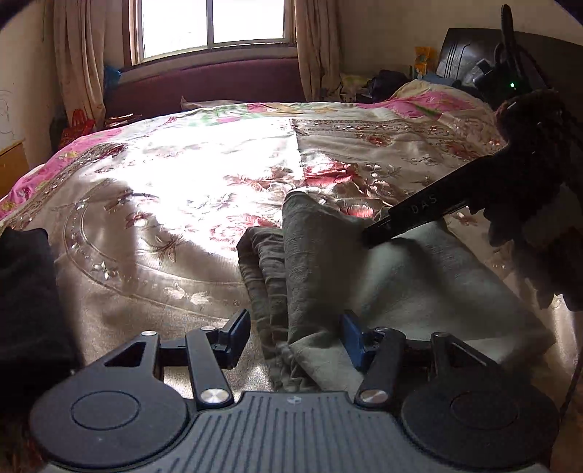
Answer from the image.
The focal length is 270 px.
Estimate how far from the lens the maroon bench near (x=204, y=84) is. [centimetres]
170.8
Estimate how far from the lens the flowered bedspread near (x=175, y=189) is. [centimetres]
36.1
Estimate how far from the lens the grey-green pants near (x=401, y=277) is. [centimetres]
16.5
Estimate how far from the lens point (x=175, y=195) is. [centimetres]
34.2
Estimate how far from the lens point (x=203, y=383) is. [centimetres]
6.5
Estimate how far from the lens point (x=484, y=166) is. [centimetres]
12.0
